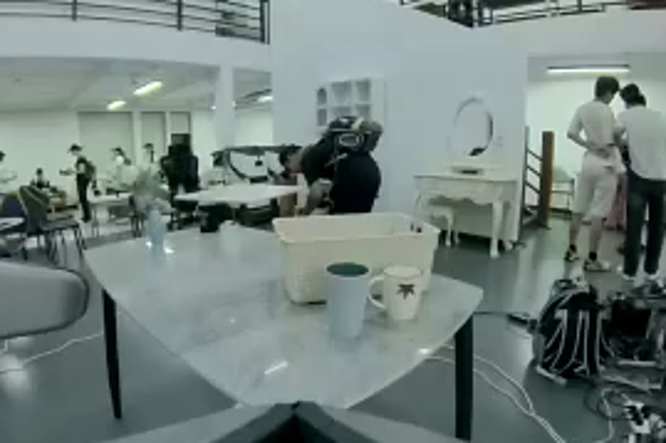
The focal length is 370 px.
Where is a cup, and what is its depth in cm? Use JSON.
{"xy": [399, 285], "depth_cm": 68.1}
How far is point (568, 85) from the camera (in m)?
4.14
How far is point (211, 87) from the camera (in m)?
5.57
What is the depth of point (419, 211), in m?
4.02
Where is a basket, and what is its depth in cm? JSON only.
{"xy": [380, 241], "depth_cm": 78.2}
